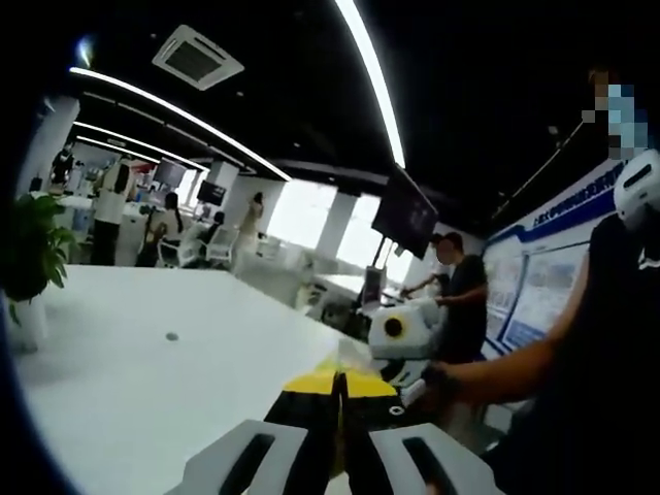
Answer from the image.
the surface at 275,303 camera distance = 42.8 inches
closest to lens, the surface at 413,330 or the surface at 374,395 = the surface at 374,395
farther of the surface at 409,383 and the surface at 523,288 = the surface at 523,288
measured depth of the surface at 354,105 = 89.3 inches
the surface at 345,222 depth estimate = 204.2 inches
Distance (the surface at 409,383, the surface at 345,222) = 202.1 inches
